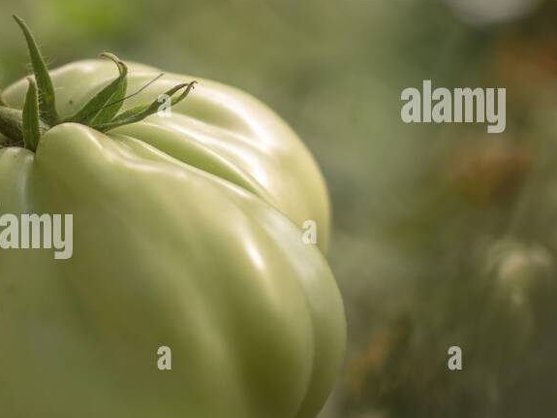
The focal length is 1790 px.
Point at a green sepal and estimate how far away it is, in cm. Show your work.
Location: (41, 78)
Edge pixels: (16, 16), (53, 125)
Size in pixels = sqrt((53 - 16)^2 + (125 - 16)^2) = 115 px
Real size: about 2.5 cm
Distance from the camera = focal length * real size / size in pixels = 1790 * 2.5 / 115 = 38.9 cm
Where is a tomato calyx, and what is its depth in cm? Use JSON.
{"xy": [38, 103], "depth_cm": 38.5}
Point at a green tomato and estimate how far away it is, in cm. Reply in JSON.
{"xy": [133, 300], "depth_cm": 35.4}
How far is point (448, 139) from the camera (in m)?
0.551
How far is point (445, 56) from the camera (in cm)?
55.3
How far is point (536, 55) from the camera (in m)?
0.553
